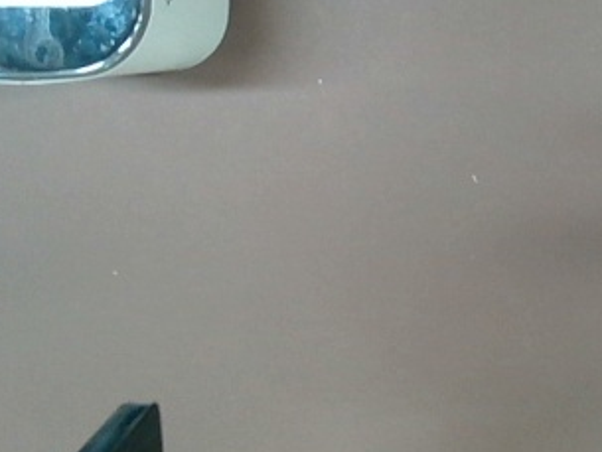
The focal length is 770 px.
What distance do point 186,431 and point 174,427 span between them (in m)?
0.010

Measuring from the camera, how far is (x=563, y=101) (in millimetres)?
552

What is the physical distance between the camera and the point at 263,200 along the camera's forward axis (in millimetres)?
615

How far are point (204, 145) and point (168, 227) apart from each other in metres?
0.073

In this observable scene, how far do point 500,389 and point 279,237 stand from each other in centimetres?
21.7

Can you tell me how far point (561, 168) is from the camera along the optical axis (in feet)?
1.852

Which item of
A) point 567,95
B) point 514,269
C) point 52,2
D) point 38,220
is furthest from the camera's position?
point 38,220

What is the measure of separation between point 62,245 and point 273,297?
0.174 meters

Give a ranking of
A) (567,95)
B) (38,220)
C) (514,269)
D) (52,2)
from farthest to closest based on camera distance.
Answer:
(38,220) → (514,269) → (567,95) → (52,2)

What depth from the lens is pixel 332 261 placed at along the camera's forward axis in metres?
0.616

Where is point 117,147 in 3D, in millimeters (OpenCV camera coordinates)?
(-140, -63, 627)

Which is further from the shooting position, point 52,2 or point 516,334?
point 516,334

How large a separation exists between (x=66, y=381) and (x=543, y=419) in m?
0.394

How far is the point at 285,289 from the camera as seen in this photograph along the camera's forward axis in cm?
62.9

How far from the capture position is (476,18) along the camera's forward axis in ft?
1.806

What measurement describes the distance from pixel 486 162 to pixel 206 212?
224mm

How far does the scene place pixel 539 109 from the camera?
0.557 m

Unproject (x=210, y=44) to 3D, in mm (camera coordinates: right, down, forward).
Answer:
(-63, -129, 551)

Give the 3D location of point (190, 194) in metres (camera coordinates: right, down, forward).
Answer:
(-0.084, -0.026, 0.625)

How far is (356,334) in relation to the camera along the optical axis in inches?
24.68

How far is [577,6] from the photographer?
53.4cm

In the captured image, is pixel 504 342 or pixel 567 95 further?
pixel 504 342

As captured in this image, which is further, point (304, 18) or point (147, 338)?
point (147, 338)
